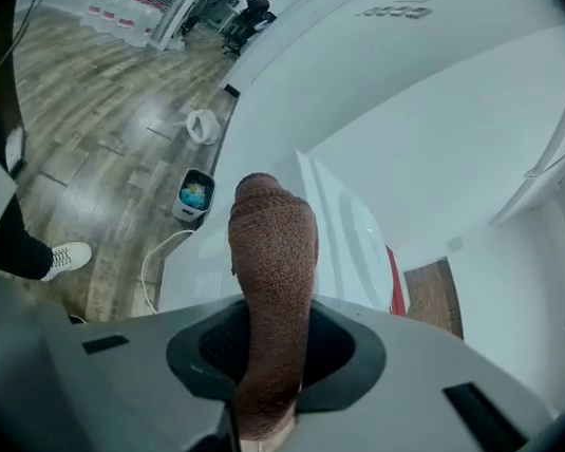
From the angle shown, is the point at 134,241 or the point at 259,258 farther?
the point at 134,241

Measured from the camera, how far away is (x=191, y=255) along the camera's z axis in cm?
37.7

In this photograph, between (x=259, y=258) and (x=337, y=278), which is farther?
(x=337, y=278)

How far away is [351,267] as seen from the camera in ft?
0.53

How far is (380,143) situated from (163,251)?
0.99 m

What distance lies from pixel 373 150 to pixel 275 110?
1.657 ft

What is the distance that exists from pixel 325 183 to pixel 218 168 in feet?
3.15

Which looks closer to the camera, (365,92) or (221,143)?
(365,92)

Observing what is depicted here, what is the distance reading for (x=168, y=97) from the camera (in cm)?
92.2

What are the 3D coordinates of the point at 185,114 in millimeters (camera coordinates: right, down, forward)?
(-816, -927, 1023)

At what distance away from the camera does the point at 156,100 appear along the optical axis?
835 mm

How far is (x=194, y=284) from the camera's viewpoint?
30.9cm

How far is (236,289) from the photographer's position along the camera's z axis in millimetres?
199

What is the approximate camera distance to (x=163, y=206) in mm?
750

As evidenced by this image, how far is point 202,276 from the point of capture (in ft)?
0.96

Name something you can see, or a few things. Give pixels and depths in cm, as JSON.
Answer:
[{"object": "white dispenser", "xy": [351, 240], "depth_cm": 17.4}, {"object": "cloth", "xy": [272, 261], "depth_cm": 7.0}]

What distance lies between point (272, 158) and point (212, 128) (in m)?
1.04

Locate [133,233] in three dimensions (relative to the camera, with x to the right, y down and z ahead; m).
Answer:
(-0.713, 0.049, 0.594)
